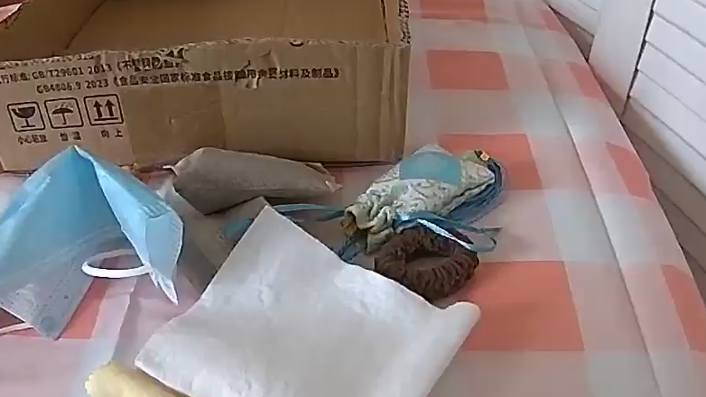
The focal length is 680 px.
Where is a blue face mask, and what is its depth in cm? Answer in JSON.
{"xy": [72, 214], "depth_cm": 29.7}
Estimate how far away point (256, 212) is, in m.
0.304
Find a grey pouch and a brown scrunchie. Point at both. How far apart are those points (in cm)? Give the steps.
Grey pouch: at (212, 178), depth ~ 31.5 cm
Brown scrunchie: at (428, 263), depth ~ 31.5 cm
Gap across the image ~ 11.0 cm
Depth gap = 31.5 - 31.5 = 0.0 cm
Total distance = sqrt(gap across the image**2 + depth gap**2) = sqrt(11.0**2 + 0.0**2) = 11.0 cm
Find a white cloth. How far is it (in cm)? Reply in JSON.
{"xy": [312, 353], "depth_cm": 26.4}
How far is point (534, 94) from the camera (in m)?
0.432
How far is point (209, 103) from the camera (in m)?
0.335
